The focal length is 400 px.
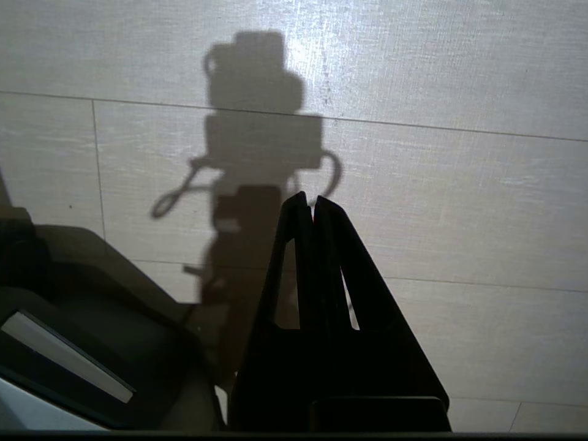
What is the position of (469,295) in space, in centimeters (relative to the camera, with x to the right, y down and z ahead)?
(23.6, 10.1, 54.1)

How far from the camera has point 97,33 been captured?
40.2 centimetres

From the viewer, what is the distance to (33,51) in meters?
0.406

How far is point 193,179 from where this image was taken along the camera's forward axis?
46.5cm

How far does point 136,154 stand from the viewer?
1.483 ft

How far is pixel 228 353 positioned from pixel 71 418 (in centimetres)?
29.4

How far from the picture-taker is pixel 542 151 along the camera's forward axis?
0.468 metres

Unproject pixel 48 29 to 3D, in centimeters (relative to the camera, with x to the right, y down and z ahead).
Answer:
(-25.7, -19.9, 39.9)

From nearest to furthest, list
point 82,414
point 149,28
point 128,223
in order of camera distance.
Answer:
point 82,414, point 149,28, point 128,223

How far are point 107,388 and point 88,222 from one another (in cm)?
23.8

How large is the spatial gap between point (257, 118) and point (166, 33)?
0.127 m

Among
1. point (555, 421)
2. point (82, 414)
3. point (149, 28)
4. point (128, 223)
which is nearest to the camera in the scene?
point (82, 414)

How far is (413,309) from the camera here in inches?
21.45

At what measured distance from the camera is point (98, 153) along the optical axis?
0.450 metres

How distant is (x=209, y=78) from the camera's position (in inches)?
16.66

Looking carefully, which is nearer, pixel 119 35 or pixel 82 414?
pixel 82 414

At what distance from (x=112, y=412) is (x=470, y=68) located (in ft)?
1.562

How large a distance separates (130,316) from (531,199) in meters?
0.510

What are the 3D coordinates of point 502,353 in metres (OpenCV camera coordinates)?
(0.303, 0.193, 0.582)

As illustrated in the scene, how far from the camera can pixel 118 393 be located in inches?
12.68

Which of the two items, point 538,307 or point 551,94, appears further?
point 538,307

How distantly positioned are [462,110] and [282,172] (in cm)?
21.5

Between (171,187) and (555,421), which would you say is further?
(555,421)
